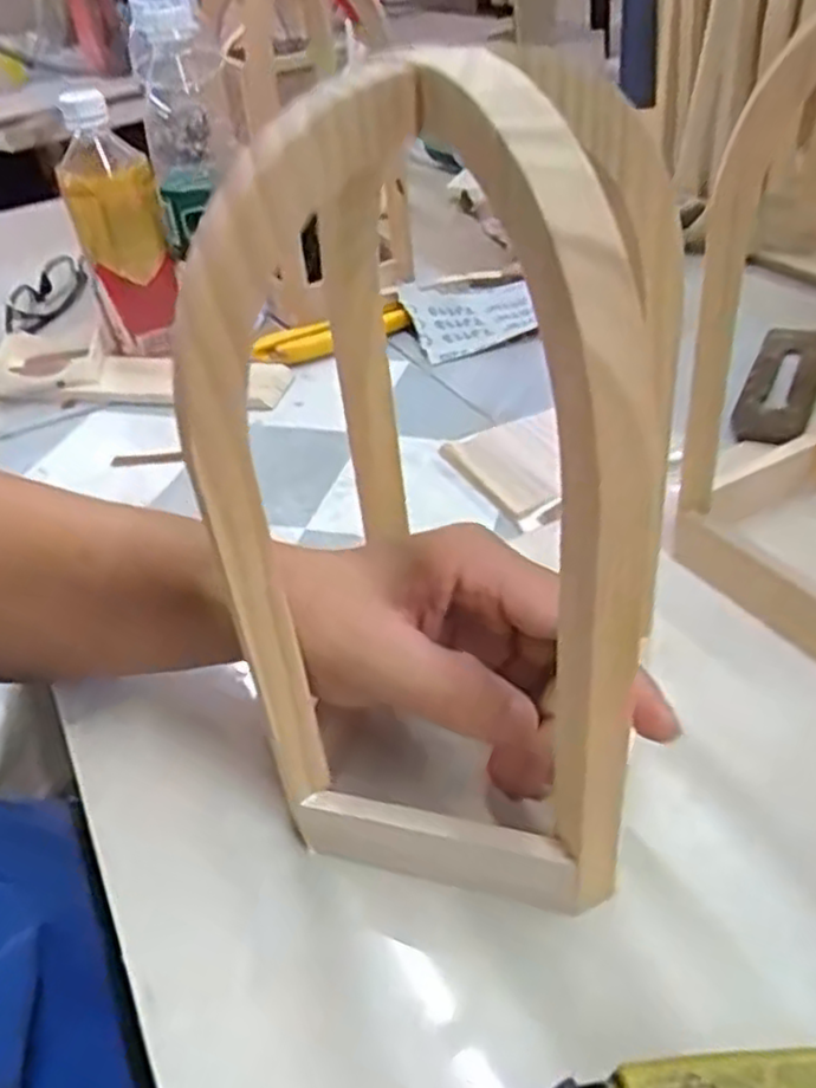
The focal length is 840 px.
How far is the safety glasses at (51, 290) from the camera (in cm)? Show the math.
Endpoints: (4, 328), (83, 265)
True span ≈ 9.3 cm
Apparent span = √((83 − 4)² + (328 − 265)²) = 101 px
Depth = focal length × true span / apparent span = 840 × 9.3 / 101 = 77.3 cm
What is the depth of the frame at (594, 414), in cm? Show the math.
Endpoints: (428, 52), (428, 880)
True span ≈ 23.4 cm
Apparent span = 880 − 52 = 828 px
Depth = focal length × true span / apparent span = 840 × 23.4 / 828 = 23.7 cm
